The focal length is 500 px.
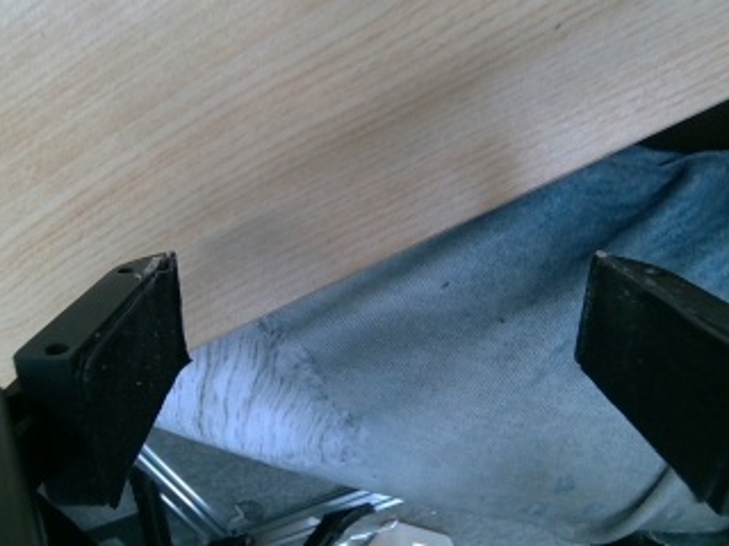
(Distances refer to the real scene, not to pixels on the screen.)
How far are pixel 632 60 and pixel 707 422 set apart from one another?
0.232 feet

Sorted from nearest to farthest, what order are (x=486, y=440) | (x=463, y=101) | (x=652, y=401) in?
1. (x=652, y=401)
2. (x=463, y=101)
3. (x=486, y=440)

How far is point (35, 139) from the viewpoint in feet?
0.340

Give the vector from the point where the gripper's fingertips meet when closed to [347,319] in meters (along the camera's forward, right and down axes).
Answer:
(0.073, -0.009, 0.015)

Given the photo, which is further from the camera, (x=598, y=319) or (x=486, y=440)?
(x=486, y=440)

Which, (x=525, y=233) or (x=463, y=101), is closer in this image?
(x=463, y=101)

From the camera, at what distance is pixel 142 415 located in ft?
0.264

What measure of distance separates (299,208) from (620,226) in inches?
5.75

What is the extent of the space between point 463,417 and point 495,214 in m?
0.079

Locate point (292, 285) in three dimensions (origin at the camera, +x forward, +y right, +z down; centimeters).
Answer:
(12.4, -1.8, 0.3)

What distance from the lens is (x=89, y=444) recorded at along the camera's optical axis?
0.065 metres

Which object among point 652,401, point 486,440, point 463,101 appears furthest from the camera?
point 486,440

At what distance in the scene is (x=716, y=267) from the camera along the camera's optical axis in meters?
0.198

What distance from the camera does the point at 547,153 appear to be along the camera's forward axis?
0.111 metres

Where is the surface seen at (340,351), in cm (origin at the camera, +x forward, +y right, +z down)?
(18.6, -0.9, 2.9)

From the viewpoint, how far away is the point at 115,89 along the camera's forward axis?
100 mm

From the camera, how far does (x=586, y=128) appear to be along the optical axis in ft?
0.358

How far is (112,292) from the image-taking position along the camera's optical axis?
7.9 cm

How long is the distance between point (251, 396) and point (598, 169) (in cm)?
17.0

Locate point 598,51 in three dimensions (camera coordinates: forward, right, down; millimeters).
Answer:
(102, 46, -45)

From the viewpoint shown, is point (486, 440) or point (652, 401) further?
point (486, 440)

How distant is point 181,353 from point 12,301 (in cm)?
6.1

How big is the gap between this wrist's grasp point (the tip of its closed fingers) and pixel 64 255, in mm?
76

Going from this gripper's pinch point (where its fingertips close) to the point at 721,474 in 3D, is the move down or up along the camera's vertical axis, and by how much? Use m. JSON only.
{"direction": "down", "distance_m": 0.026}

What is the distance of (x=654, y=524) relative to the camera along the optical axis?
207 mm

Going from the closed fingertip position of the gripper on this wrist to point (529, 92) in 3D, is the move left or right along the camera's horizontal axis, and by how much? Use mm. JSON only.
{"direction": "right", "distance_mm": 32}

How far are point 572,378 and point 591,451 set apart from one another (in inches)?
1.22
